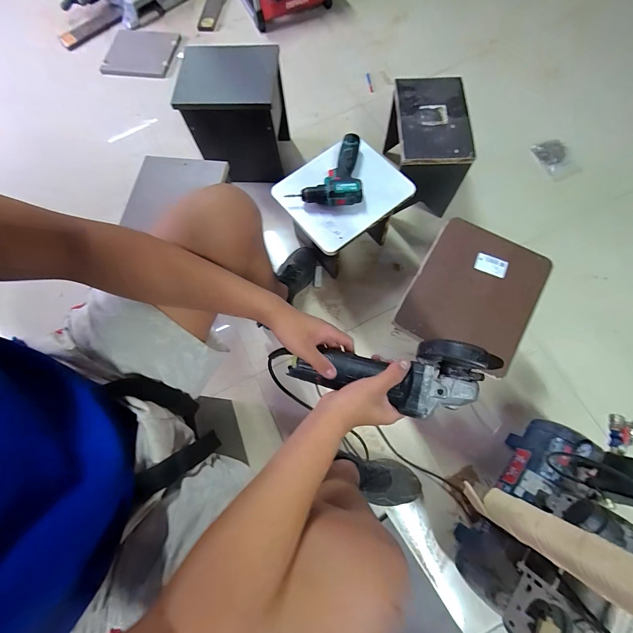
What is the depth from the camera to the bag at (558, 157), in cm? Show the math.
Opposite edges: (543, 141), (566, 177)
Physical size across the view ~ 15.4 cm
Size in pixels = sqrt((566 - 543)**2 + (177 - 141)**2) = 43 px
Focal length ~ 310 px
Distance from the camera = focal length * physical size / size in pixels = 310 * 15.4 / 43 = 111.0 cm
